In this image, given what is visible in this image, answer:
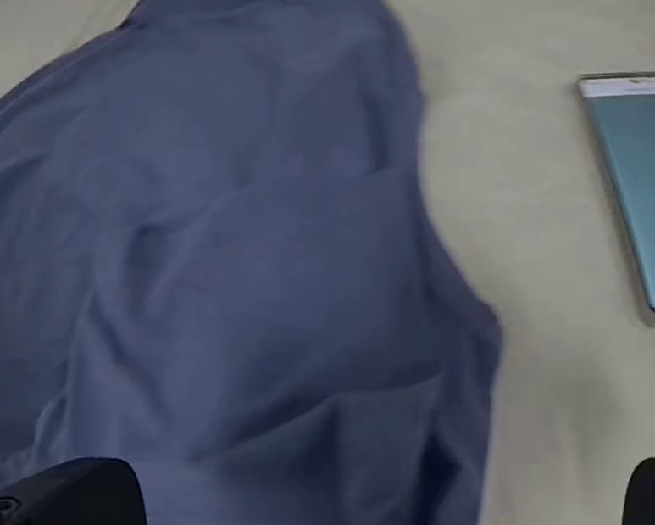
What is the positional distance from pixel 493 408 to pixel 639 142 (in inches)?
6.67

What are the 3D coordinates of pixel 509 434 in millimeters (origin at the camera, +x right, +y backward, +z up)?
(73, -178, -71)

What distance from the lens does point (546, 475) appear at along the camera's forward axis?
0.167m

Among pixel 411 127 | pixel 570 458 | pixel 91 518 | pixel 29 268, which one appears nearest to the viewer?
pixel 91 518

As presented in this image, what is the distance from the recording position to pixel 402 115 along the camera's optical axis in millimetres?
269

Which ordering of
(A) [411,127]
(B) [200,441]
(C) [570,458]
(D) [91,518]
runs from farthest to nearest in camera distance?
(A) [411,127] → (B) [200,441] → (C) [570,458] → (D) [91,518]

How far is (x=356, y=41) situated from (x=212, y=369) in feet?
0.763

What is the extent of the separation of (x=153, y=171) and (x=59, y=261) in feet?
0.286

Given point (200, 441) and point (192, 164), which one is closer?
point (200, 441)

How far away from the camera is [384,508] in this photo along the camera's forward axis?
171 mm

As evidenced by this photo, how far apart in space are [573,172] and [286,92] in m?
0.190

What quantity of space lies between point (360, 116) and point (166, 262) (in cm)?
14.1

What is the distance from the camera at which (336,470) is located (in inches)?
7.28

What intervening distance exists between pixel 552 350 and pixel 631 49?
22.3 centimetres

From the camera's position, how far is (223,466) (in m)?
0.191

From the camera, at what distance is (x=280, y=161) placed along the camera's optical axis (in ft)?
0.919

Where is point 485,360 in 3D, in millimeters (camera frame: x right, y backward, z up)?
(66, -194, -42)

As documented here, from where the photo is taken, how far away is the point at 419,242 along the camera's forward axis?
8.99 inches

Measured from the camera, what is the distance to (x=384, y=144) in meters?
0.263

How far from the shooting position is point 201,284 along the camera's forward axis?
9.79 inches

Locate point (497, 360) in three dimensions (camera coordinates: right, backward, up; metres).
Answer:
(0.072, -0.193, -0.042)

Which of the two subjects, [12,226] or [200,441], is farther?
[12,226]

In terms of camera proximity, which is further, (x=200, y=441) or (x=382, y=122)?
(x=382, y=122)
